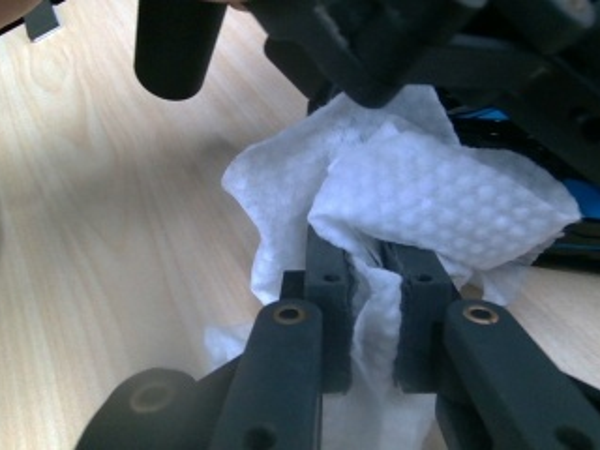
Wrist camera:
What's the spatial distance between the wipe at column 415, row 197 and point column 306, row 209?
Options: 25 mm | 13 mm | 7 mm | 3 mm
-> 25 mm
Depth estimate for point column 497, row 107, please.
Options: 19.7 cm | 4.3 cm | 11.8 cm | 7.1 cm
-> 7.1 cm
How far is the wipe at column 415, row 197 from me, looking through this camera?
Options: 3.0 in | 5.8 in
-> 3.0 in
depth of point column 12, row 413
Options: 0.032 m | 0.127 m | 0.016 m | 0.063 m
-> 0.127 m
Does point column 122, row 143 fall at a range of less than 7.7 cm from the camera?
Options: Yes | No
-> No
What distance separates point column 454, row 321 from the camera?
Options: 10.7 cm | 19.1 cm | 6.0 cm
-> 6.0 cm
